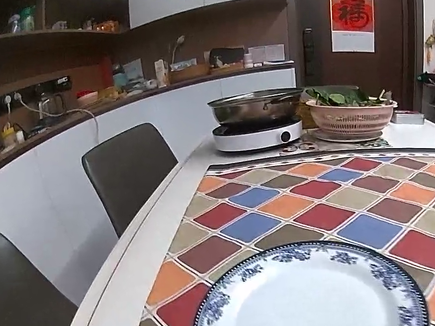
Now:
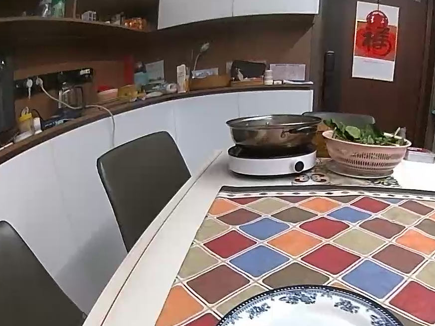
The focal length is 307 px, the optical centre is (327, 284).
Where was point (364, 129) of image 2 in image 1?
[348, 95]
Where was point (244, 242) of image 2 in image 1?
[235, 212]
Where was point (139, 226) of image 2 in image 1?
[129, 214]
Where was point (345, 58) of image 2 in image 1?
[323, 34]
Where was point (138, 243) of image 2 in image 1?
[128, 230]
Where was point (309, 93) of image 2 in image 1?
[291, 71]
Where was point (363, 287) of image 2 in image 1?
[360, 239]
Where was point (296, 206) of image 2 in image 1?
[286, 173]
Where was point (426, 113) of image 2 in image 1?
[411, 79]
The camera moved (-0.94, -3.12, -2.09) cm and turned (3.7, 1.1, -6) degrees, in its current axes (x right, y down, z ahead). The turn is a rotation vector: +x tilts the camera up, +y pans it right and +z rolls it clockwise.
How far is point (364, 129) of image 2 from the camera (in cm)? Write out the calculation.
In image 1: (348, 95)
Lens distortion: too large to triangulate
Estimated depth ≈ 86.1 cm
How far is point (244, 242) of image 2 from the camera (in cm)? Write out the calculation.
In image 1: (235, 212)
Lens distortion: too large to triangulate
Estimated depth ≈ 49.2 cm
